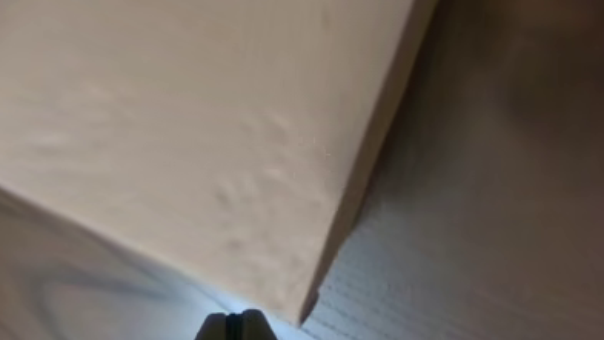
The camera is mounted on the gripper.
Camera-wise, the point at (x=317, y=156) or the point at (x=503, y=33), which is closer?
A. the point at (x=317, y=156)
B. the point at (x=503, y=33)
A.
